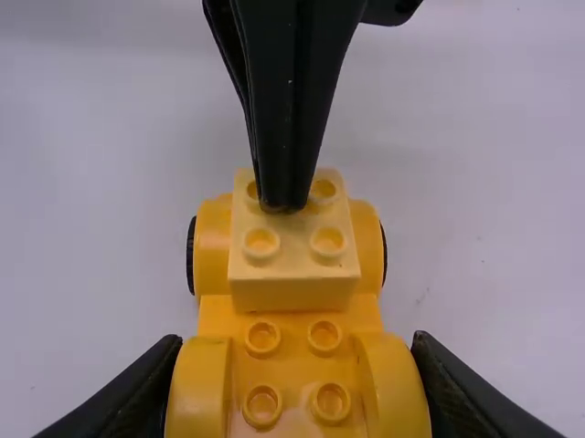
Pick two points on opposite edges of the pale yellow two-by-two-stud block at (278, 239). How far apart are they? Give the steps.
Physical span ≈ 3.1 cm
Edges: (231, 239), (355, 239)
Span in the image = 355 - 231 = 124 px
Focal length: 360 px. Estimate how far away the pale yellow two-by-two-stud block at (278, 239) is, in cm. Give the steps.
Depth = focal length * physical span / span in the image = 360 * 3.1 / 124 = 9.0 cm
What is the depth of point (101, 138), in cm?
17.7
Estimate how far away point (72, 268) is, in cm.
12.9
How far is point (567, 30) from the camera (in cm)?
31.0
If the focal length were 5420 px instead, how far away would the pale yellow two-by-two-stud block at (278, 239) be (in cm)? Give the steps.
Depth = focal length * physical span / span in the image = 5420 * 3.1 / 124 = 135.5 cm
